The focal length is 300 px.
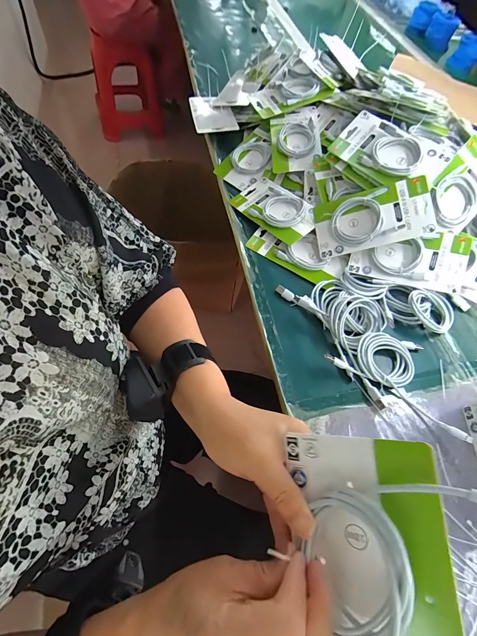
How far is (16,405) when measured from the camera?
167mm

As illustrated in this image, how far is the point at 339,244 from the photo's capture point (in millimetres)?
543

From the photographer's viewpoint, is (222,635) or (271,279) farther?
(271,279)

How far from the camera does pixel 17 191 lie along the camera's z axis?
190 millimetres

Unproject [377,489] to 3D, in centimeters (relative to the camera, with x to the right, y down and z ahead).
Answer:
(8.4, 10.5, 18.0)

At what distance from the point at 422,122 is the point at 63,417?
2.423 ft

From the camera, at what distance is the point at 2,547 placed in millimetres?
168

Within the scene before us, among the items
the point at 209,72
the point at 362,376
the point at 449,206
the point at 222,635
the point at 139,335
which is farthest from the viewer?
the point at 209,72

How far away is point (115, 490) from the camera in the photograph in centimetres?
29.1

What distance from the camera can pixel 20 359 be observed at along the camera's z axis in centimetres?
17.8

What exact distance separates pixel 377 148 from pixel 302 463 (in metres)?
0.545

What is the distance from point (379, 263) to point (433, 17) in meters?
1.336

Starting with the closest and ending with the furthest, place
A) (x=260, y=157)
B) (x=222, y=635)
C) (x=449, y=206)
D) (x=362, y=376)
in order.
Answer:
(x=222, y=635) < (x=362, y=376) < (x=449, y=206) < (x=260, y=157)

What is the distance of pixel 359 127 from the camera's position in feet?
1.920

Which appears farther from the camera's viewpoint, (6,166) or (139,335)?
(139,335)

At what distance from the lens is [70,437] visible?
23.4 cm

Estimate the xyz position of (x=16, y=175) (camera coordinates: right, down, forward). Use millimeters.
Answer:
(-137, -88, 187)

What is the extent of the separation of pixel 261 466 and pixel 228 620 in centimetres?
8.8

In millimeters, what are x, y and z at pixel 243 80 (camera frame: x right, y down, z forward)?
(12, -629, 846)

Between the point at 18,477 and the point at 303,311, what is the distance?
0.427 meters

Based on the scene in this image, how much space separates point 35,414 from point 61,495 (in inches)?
3.82

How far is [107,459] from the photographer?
0.889ft

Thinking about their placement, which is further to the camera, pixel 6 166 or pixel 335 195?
pixel 335 195
